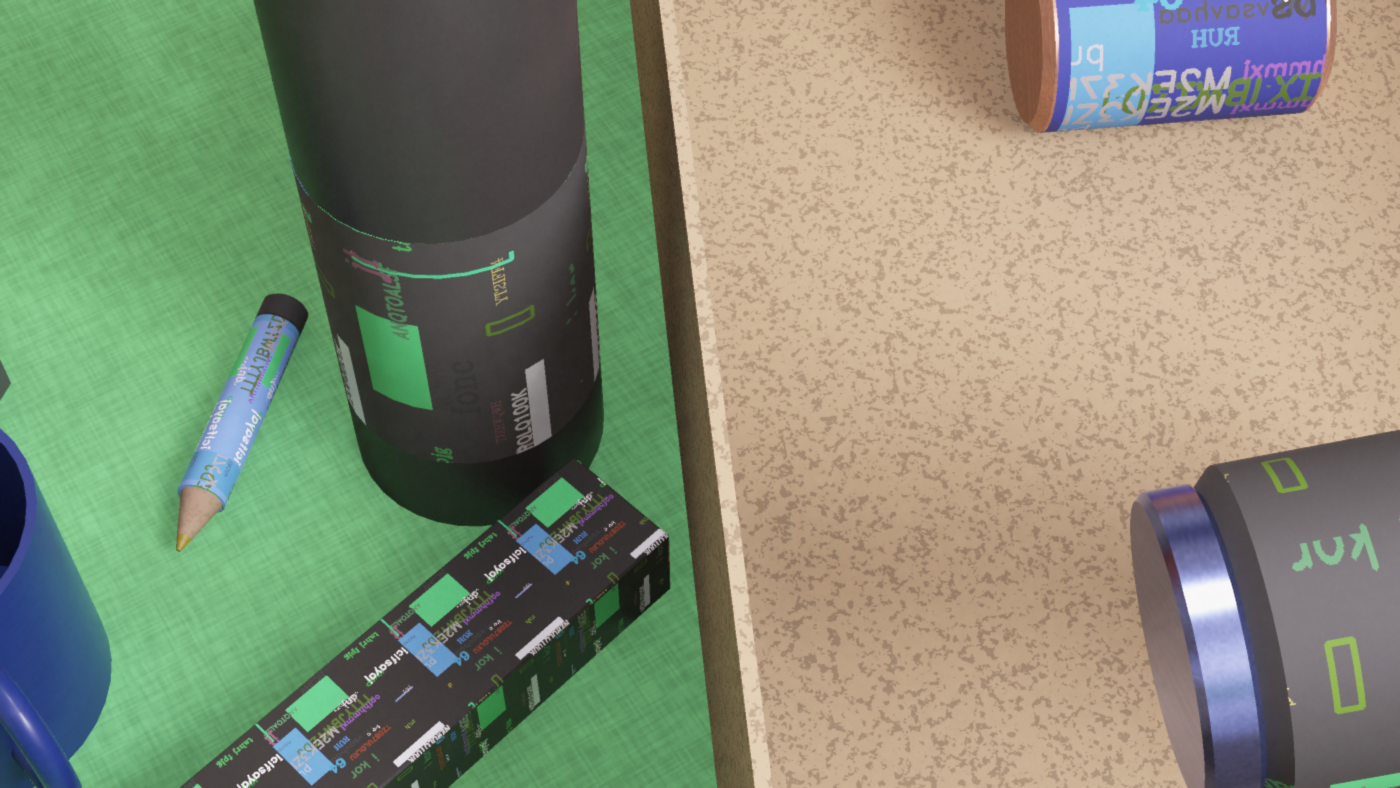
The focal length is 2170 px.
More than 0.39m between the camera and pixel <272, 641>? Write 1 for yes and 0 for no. 1
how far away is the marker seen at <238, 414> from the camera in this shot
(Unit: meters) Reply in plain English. From where the picture was taken, the marker seen at <238, 414> is about 0.756m away.
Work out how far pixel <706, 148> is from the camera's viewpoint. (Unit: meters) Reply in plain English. The camera is separated from pixel <706, 148> by 0.844m.
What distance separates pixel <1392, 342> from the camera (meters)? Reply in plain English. The estimated depth of pixel <1392, 342> from the camera is 0.790m.
